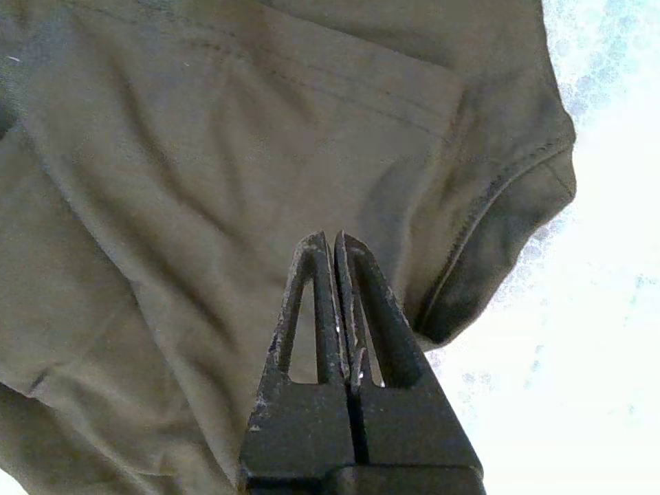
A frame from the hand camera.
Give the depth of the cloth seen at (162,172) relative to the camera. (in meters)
0.167 meters.

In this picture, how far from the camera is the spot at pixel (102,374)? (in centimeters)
17.0 centimeters.

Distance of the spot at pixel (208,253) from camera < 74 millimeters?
No.

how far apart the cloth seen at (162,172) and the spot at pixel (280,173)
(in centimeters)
4.6 centimeters.

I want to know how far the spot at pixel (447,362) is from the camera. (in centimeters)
20.3 centimeters.

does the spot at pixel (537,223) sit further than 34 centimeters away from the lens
No.

